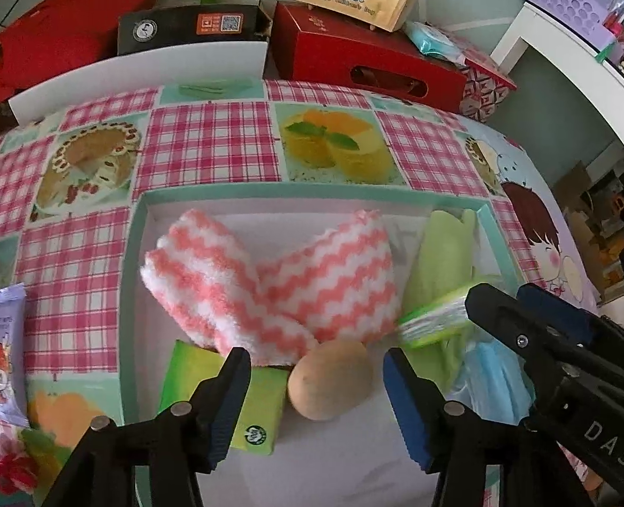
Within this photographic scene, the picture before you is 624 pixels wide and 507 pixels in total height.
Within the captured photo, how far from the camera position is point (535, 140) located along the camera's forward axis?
0.874 meters

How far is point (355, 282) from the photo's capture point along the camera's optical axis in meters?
0.166

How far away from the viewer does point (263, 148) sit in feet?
0.784

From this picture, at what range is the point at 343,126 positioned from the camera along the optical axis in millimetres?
277

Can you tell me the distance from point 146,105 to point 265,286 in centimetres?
24.6

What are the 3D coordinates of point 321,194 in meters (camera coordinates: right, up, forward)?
(0.007, 0.042, 0.202)

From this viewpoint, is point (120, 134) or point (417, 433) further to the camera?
point (120, 134)

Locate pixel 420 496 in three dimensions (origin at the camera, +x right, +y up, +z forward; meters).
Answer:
(0.076, -0.164, 0.133)

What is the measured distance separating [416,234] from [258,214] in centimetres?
12.9

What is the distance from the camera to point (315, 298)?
0.529 ft

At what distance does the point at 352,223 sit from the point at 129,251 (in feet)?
0.458

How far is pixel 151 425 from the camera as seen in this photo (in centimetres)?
6.7

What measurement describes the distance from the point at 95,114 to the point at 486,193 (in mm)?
459

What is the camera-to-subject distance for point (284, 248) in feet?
0.644

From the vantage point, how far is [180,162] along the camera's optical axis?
215 millimetres

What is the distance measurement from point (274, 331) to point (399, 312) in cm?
8.2

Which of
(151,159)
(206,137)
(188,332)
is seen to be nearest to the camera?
(188,332)

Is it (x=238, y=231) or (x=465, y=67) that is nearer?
(x=238, y=231)

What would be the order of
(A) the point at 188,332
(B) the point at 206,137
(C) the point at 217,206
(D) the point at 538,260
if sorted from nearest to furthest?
(A) the point at 188,332 → (C) the point at 217,206 → (B) the point at 206,137 → (D) the point at 538,260

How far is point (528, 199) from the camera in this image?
1.038ft

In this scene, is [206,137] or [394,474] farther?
[206,137]

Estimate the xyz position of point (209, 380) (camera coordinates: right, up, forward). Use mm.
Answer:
(-36, -44, 88)

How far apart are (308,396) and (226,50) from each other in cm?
37.8
